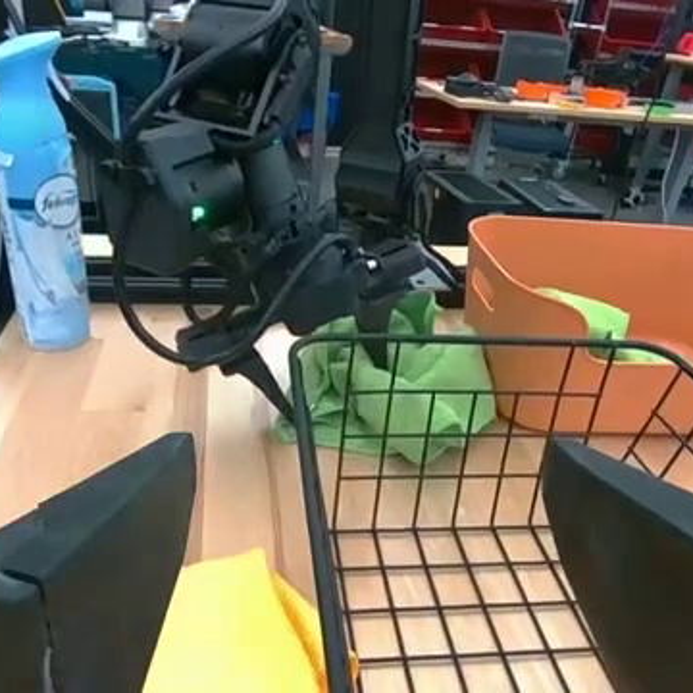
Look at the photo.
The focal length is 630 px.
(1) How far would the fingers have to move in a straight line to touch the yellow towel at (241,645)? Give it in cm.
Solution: 22.1 centimeters
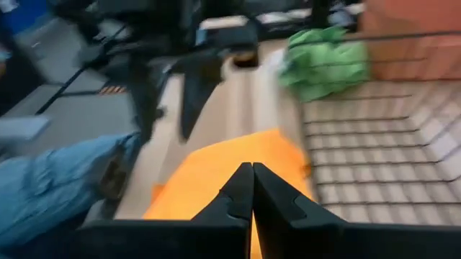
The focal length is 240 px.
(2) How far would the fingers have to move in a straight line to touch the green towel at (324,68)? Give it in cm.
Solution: 34.4 centimeters
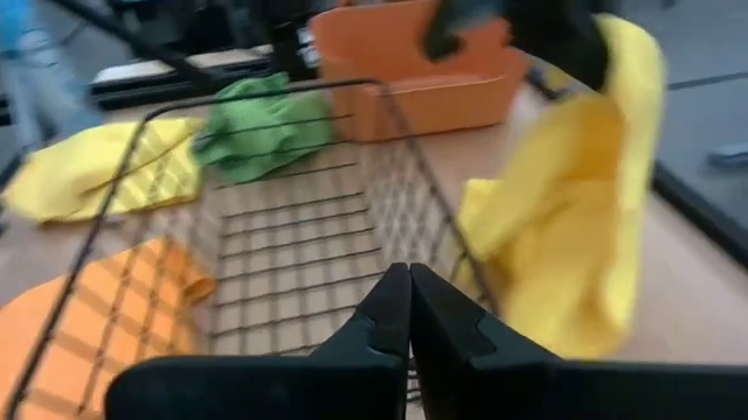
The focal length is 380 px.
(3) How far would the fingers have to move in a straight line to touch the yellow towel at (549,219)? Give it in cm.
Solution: 23.8 centimeters
